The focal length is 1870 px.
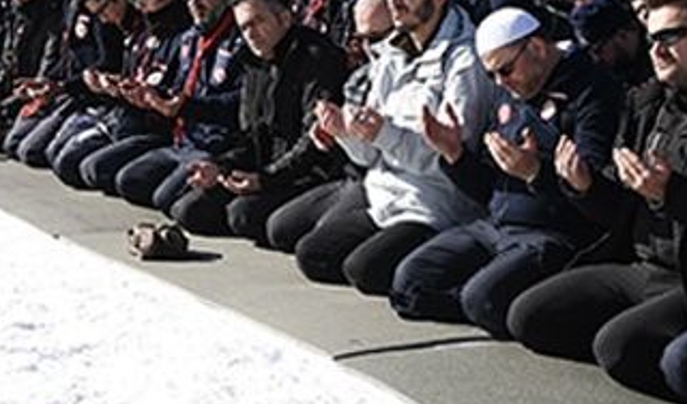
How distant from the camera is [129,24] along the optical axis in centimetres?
1084

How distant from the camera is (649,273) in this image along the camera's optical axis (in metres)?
6.30

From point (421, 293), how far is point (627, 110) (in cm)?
120

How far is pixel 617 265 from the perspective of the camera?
6.55 metres

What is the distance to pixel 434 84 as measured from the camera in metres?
7.43

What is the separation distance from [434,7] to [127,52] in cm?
361

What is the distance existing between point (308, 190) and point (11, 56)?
4.20 meters

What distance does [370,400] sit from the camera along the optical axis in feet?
19.6

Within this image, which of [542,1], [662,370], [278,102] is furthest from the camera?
[542,1]

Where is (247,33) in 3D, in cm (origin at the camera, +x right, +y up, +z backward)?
(-44, 77, -852)

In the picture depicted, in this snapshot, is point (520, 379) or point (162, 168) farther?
point (162, 168)

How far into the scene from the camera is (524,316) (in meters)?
6.49

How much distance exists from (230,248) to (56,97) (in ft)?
10.5

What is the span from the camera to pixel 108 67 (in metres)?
10.9

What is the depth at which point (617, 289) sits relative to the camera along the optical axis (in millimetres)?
6375

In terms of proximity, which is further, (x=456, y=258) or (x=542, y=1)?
(x=542, y=1)

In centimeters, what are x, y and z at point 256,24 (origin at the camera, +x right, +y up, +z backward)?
(-39, 80, -842)

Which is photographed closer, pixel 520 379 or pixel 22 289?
pixel 520 379

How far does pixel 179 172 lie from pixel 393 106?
2.20 meters

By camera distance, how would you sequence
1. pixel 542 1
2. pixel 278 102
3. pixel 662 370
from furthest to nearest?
pixel 542 1 → pixel 278 102 → pixel 662 370

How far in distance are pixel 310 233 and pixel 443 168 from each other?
1.01m

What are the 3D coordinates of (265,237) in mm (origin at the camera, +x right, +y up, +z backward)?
(-364, -164, -8668)

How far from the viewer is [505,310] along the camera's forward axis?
670cm
